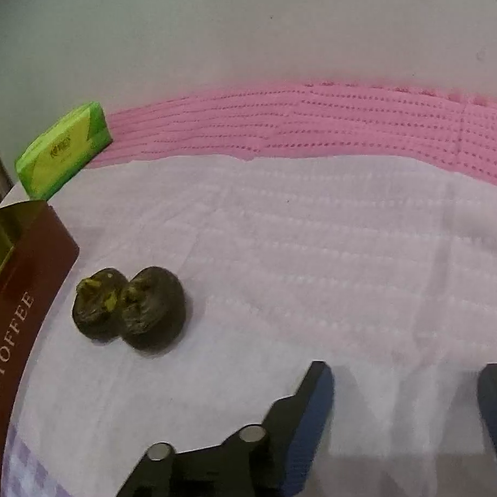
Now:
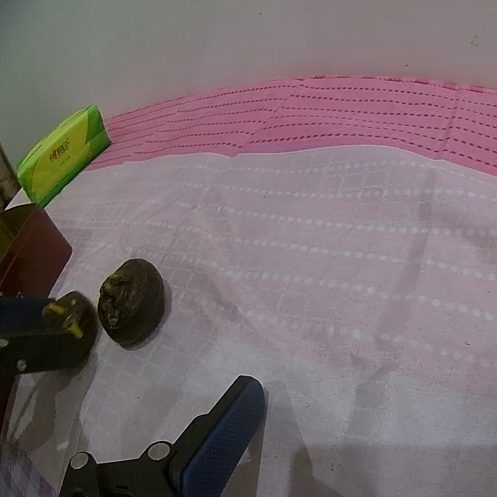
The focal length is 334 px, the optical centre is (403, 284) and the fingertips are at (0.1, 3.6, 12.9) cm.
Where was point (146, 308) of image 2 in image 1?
[171, 314]
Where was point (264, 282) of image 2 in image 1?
[299, 285]
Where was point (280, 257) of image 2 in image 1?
[312, 261]
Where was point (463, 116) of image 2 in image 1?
[471, 130]
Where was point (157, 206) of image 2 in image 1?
[174, 207]
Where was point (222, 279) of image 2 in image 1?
[254, 281]
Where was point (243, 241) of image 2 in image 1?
[272, 245]
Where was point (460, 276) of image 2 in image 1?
[483, 279]
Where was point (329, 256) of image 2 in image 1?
[361, 261]
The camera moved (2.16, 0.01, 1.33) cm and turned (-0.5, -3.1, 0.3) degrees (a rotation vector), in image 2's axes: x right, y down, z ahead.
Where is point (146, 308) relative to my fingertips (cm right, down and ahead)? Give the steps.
In image 1: (171, 314)
Lens distortion: too large to triangulate
Estimated depth ≈ 11.7 cm
Right of the camera ≈ -11.6 cm
Down from the camera ≈ 1.1 cm
From the fingertips = (right, down, depth) − fingertips = (-11.6, 1.1, 11.7) − (0.1, 3.6, 12.9) = (-11.7, -2.5, -1.2) cm
If I closed now, would that point be between the fingertips? no
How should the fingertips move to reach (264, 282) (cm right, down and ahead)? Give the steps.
In image 1: (299, 285)
Lens distortion: too large to triangulate
Estimated depth ≈ 13.9 cm
Right of the camera ≈ -6.2 cm
Down from the camera ≈ -0.1 cm
From the fingertips = (right, down, depth) − fingertips = (-6.2, -0.1, 13.9) − (0.1, 3.6, 12.9) = (-6.3, -3.7, 1.0) cm
If I closed now, would that point be between the fingertips? no
